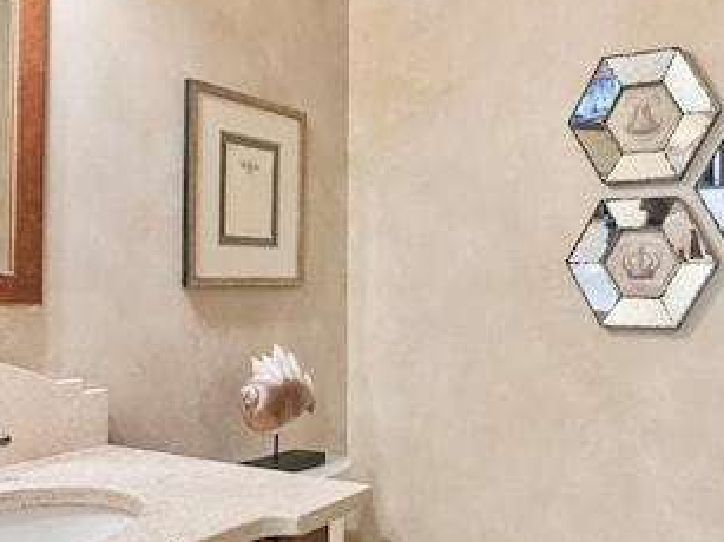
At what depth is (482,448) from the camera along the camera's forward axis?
1.98m

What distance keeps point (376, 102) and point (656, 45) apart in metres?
0.77

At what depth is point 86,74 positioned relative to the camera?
4.87 feet

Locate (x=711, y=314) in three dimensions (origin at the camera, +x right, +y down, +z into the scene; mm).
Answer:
(796, 100, 1686)

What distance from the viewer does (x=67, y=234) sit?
1.44 meters

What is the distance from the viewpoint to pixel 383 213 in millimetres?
2149

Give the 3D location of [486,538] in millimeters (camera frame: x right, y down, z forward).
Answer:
(330, 700, 1966)

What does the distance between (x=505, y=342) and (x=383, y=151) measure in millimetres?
641

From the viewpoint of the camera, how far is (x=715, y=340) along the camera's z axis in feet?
5.51

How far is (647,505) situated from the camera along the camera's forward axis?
175 centimetres

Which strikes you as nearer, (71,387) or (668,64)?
(71,387)

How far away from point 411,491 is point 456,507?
138mm

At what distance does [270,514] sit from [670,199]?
1.22 m

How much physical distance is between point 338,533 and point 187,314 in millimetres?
645

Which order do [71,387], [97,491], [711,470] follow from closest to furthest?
[97,491]
[71,387]
[711,470]

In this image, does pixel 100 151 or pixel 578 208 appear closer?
pixel 100 151

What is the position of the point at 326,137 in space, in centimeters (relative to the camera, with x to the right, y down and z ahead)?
(-9, -37, 212)

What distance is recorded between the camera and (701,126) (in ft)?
5.53

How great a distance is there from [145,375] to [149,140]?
19.1 inches

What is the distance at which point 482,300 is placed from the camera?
1981 millimetres

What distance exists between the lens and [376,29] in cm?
218

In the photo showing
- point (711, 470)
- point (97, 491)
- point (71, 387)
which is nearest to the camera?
point (97, 491)
